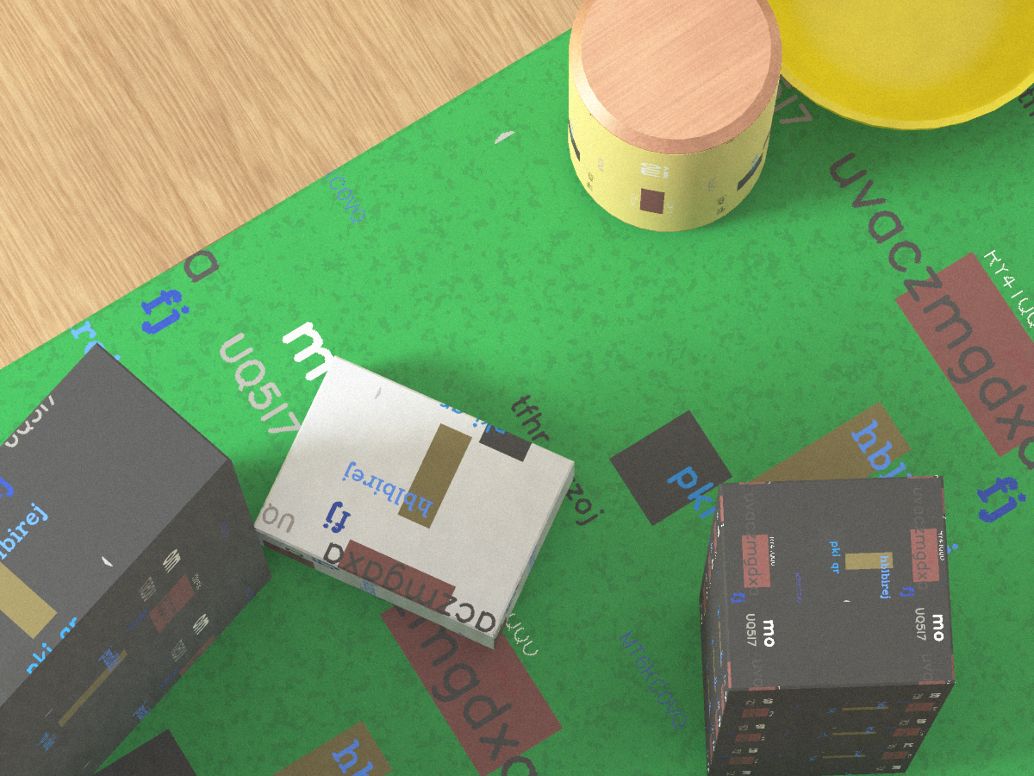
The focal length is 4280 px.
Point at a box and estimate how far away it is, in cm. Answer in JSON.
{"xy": [414, 502], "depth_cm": 153.0}
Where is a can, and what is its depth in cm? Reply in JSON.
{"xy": [671, 106], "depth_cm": 147.7}
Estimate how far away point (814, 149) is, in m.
1.59
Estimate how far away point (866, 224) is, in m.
1.58
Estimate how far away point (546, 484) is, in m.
1.53
